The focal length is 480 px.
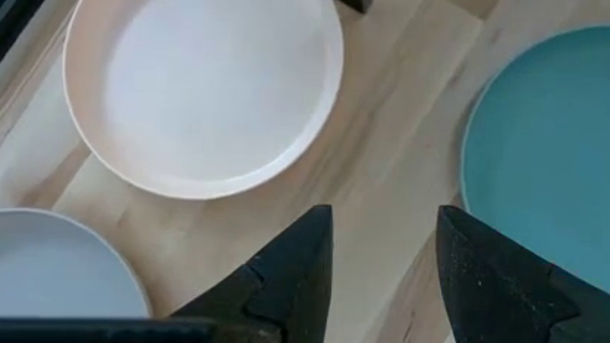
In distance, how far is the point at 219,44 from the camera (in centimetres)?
33.2

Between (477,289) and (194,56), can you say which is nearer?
(477,289)

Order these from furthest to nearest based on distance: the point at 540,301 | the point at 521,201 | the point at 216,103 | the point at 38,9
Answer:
the point at 38,9 → the point at 216,103 → the point at 521,201 → the point at 540,301

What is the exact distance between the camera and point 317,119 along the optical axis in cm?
30.6

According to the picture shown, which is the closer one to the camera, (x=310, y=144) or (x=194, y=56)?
(x=310, y=144)

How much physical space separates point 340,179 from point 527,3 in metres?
0.174

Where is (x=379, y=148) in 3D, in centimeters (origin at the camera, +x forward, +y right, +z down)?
(31.2, 5.0, -1.5)

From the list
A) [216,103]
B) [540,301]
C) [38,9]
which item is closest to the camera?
[540,301]

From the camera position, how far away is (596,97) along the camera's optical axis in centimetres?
29.0

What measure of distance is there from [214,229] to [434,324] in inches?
6.12

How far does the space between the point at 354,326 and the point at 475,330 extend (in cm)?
23.7

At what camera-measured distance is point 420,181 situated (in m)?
0.307

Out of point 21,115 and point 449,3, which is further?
point 21,115

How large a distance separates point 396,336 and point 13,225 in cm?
26.8

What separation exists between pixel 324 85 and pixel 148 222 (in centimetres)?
14.9

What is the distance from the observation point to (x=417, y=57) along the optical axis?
312mm

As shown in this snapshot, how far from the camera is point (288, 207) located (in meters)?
0.319

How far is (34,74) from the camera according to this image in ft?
1.147

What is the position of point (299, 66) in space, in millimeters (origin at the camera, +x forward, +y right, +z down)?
(321, -3, -71)

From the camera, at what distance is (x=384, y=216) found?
1.014 ft

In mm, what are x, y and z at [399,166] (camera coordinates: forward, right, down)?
(310, 63, -3)

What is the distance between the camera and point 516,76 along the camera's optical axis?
11.50 inches

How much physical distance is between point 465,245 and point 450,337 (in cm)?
24.3
